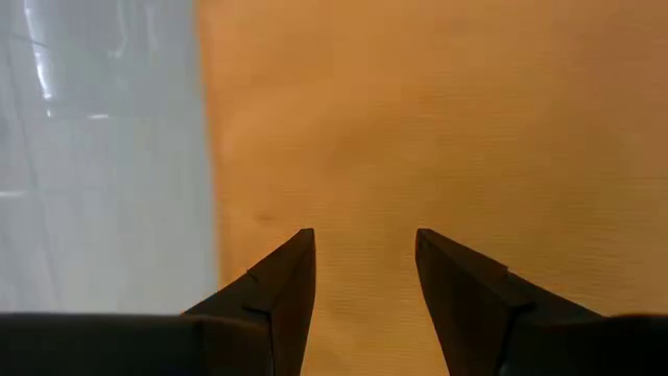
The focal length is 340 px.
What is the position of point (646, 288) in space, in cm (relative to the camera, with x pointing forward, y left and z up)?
(10.9, -10.1, -3.2)

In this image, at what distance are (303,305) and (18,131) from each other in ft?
0.587

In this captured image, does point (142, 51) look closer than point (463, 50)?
No

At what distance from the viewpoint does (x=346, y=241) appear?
0.132 meters

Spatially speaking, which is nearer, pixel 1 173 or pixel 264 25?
pixel 264 25

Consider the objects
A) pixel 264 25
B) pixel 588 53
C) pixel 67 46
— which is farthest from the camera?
pixel 67 46

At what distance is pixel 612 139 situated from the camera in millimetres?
104

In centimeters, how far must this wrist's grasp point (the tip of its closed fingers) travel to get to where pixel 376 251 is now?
2.1

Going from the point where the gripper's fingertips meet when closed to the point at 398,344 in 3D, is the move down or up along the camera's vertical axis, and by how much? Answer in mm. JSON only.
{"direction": "down", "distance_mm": 42}

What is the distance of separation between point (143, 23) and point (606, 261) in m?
0.195

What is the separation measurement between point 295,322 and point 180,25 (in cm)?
12.4

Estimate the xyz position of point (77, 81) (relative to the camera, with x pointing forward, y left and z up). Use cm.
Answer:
(15.2, 11.8, 5.0)

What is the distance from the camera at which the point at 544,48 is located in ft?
0.342

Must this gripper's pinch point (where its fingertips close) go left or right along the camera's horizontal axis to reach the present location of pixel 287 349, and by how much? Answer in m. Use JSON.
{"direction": "left", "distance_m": 0.021}

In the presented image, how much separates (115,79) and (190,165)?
0.168 ft

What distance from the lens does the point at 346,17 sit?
0.386 ft

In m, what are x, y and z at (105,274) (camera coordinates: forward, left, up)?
(0.167, 0.115, -0.041)

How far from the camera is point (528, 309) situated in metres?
0.059

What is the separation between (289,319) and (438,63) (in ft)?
0.303

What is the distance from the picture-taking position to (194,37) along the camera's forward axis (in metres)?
0.134

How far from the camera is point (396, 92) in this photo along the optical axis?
0.118 meters

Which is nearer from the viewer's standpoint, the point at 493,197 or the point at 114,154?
the point at 493,197

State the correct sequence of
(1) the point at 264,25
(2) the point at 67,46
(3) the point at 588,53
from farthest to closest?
1. (2) the point at 67,46
2. (1) the point at 264,25
3. (3) the point at 588,53

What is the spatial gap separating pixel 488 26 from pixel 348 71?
4.8 centimetres

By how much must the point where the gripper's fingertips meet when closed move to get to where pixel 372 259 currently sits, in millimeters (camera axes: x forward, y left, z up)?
(21, -3, -7)

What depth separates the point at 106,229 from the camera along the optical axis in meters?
0.162

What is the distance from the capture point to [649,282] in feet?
0.355
